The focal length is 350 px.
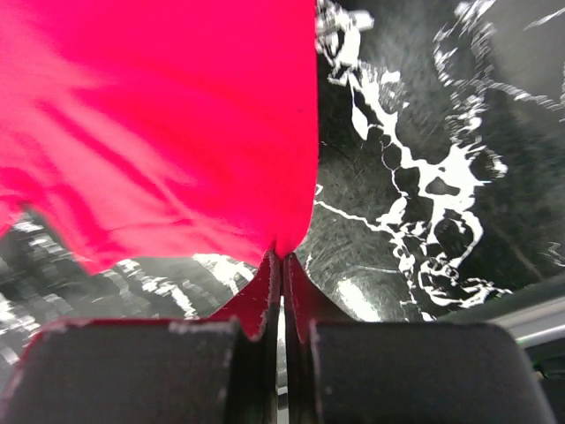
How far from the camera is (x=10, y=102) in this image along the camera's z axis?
16.8 cm

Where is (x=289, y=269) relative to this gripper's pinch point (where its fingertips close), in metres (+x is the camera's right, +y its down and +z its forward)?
(0.003, 0.000, -0.028)

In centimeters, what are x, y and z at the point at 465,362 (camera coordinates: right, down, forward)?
(1.7, 1.4, 3.2)

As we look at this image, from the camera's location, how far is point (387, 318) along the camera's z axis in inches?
8.95

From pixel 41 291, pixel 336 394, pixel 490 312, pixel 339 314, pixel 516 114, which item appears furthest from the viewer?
pixel 41 291

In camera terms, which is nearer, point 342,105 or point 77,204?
point 342,105

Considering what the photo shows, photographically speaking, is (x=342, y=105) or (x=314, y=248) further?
(x=314, y=248)

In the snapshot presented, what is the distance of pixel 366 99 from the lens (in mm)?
155

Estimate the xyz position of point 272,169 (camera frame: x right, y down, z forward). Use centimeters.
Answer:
(-0.7, -2.3, 17.2)

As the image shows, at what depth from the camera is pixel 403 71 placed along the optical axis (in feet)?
0.483

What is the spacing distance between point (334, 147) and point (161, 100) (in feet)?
0.277

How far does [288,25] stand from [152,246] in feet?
0.462

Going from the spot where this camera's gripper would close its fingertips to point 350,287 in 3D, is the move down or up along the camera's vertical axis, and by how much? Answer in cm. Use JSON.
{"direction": "down", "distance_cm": 2.5}

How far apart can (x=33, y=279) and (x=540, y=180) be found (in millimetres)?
317

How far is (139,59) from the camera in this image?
15.2 centimetres

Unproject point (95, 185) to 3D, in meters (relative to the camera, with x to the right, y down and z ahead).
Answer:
(-0.103, -0.016, 0.186)

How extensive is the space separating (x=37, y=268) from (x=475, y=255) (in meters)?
0.280

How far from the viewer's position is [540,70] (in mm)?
142

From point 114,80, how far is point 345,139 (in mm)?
111

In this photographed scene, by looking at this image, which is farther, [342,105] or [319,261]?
[319,261]

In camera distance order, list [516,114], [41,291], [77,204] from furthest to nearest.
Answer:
[41,291] > [77,204] > [516,114]

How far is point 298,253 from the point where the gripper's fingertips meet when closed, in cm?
5.7

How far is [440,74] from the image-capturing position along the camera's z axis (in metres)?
0.147

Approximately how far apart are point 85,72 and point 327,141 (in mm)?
117

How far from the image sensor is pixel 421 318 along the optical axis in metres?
0.225

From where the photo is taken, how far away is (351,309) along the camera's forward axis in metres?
0.226

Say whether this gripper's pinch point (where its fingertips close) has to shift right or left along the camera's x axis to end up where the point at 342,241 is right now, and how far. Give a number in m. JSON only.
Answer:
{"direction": "right", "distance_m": 0.034}
